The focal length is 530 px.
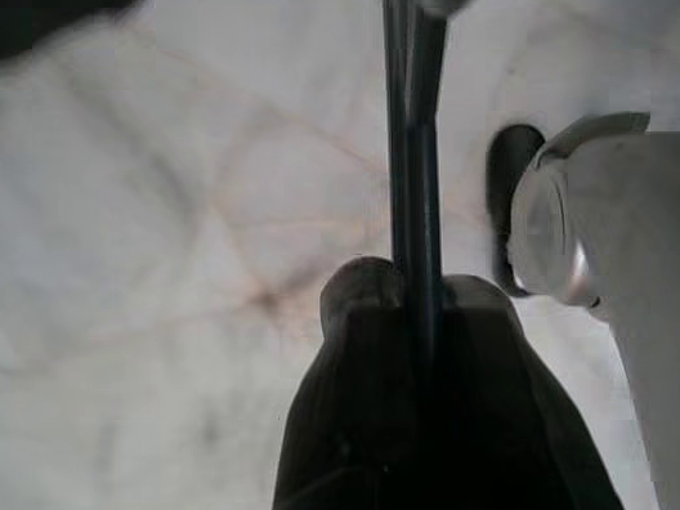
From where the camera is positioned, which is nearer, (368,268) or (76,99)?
(368,268)

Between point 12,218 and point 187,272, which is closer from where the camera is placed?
point 187,272

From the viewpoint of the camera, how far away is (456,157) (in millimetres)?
582

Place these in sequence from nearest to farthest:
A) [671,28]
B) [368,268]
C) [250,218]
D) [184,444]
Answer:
1. [368,268]
2. [671,28]
3. [250,218]
4. [184,444]

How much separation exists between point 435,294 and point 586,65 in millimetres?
560

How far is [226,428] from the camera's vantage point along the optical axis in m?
0.721

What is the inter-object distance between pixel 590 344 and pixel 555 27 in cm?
35.4

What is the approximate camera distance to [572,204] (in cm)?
28.6

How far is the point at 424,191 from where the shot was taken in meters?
0.079

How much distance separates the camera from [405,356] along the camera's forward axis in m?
0.069

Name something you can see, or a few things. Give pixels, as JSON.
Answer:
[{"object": "thin dark rod", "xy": [402, 120]}]

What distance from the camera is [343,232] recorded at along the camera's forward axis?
2.064 ft

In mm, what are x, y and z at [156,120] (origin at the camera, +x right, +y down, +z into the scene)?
(-226, -166, 650)

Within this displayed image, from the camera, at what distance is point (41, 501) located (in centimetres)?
89.8

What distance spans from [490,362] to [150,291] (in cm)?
70.3

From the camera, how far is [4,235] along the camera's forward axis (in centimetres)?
81.7

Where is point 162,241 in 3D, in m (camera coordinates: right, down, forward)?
(-0.228, -0.018, 0.690)

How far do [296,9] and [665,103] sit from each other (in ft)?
1.354
